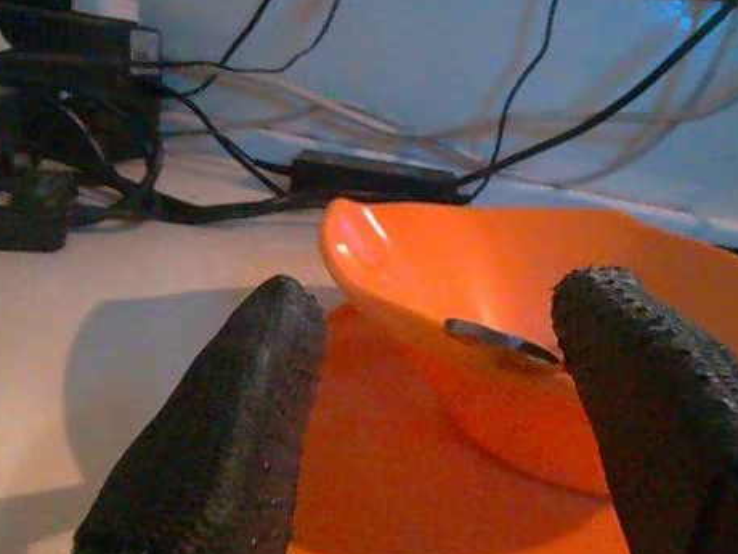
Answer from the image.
> Tell me the distance from the viewpoint to the spot at (636, 164).
a) 74.3cm b) 49.4cm
b)
> Estimate how far from the lens the spot at (92, 7) is.
a) 72.7cm b) 47.6cm
b)
> How far do you reckon the spot at (299, 215) is from the spot at (217, 387)?
a) 75.6cm b) 152.7cm c) 37.4cm
c)
> How much deeper does the spot at (26, 484) sit in the image than the spot at (217, 387)?
a) 4.0cm b) 11.1cm c) 6.7cm d) 2.4cm
b)
> What's the distance to the spot at (555, 492) from the camera position?
a) 19.8cm b) 29.2cm
a)
